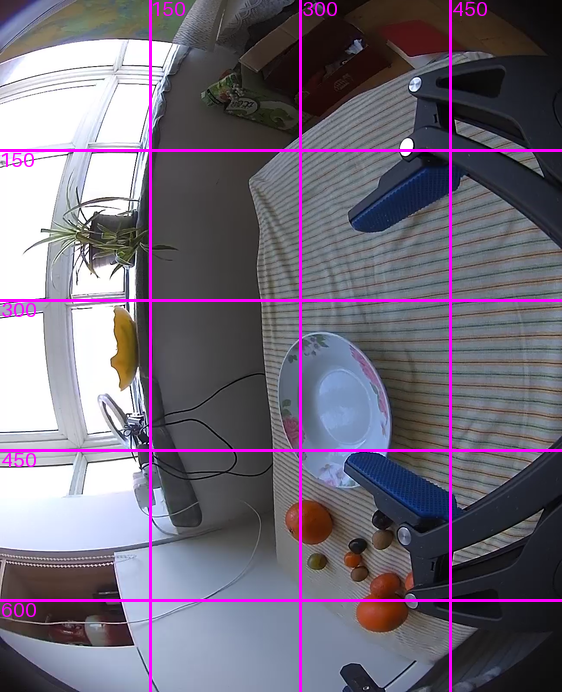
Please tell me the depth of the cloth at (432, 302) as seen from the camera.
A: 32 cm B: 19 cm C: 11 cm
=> B
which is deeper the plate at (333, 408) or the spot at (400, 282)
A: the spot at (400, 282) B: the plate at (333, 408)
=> B
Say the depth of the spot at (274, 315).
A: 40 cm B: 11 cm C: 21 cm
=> A
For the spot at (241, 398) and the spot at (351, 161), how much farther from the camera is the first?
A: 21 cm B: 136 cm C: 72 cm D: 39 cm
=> D
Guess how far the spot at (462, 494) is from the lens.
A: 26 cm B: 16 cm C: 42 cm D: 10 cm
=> B
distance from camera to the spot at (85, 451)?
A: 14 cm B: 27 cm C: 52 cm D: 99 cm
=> D
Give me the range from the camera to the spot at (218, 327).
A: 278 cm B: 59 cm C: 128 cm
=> B
